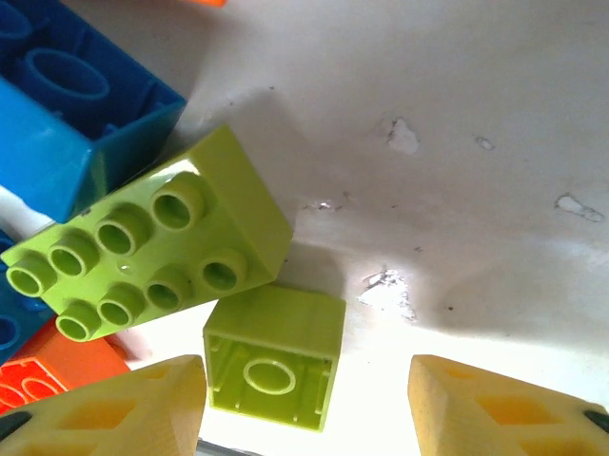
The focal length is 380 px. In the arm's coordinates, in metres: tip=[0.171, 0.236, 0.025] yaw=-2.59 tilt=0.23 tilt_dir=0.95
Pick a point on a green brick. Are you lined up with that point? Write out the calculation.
Green brick: pixel (195, 233)
Where the gripper would land: (307, 372)
Offset right in the picture ≈ -0.023 m
Offset up in the picture ≈ 0.039 m
Picture right, in the arm's axes = (cos(yaw), sin(yaw)) = (cos(-2.59), sin(-2.59)) = (-0.852, -0.524)
Picture up, in the arm's axes = (-sin(yaw), cos(yaw)) = (0.524, -0.852)
Move = offset right × picture right + offset up × picture up = -0.023 × (-0.852, -0.524) + 0.039 × (0.524, -0.852) = (0.040, -0.021) m
New position = tip + move = (0.171, 0.236) + (0.040, -0.021) = (0.211, 0.215) m
Length of the move = √(0.040² + (-0.021)²) = 0.045 m
Lined up (within 0.02 m)? 0.045 ≥ 0.02, so no
